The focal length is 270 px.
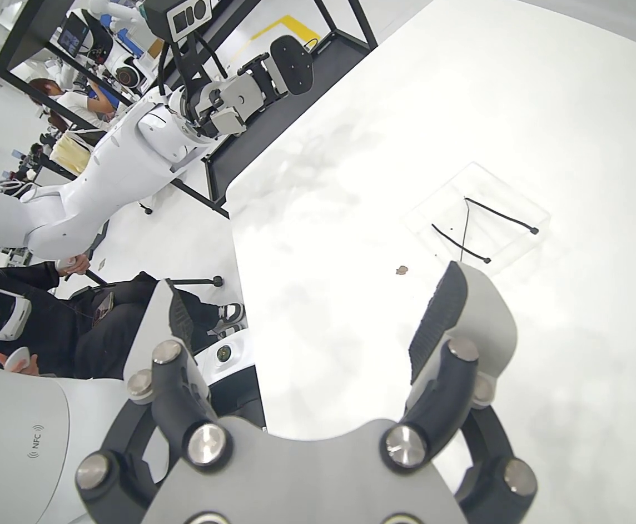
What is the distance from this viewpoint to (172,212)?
1.924 m

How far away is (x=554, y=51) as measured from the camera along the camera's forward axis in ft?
0.953

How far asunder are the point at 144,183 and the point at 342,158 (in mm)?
325

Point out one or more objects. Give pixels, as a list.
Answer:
- clear sheet (502,191)

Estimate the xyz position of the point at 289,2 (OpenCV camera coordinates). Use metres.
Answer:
(-0.256, -2.285, 2.140)

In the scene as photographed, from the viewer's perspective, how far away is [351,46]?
2.751 ft

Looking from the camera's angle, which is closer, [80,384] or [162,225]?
[80,384]

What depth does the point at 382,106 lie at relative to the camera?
16.49 inches

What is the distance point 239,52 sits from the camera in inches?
90.03

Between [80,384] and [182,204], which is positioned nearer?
[80,384]

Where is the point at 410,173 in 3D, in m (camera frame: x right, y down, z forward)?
(0.122, -0.117, 0.350)

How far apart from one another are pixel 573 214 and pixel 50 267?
1.439 meters

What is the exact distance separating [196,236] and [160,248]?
0.415m

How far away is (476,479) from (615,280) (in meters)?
0.250

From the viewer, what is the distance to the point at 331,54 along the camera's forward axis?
0.890m

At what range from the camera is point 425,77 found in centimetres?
39.1

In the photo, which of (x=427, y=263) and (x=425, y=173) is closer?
(x=427, y=263)

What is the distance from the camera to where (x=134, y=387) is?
76mm
